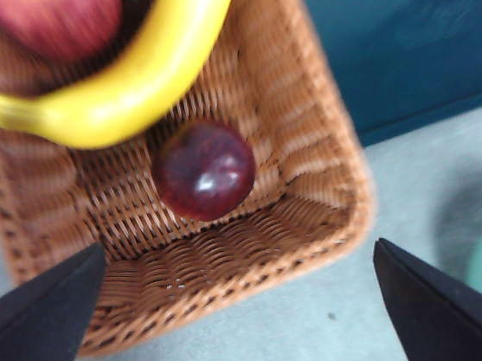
Explaining to a person looking back at the camera: is the banana on their left or right relative to the round glossy dark maroon plum?
Answer: right
To back away from the banana, should the gripper move toward the right or left side of the image?
Answer: right
Moving your eyes downward from the top of the picture, which do you hit first: the round glossy dark maroon plum or the banana?
Answer: the banana
In a NumPy image array indexed as img[row, col] with row 0 at the top, is the row index of the round glossy dark maroon plum smaller than that of the banana?
Answer: no
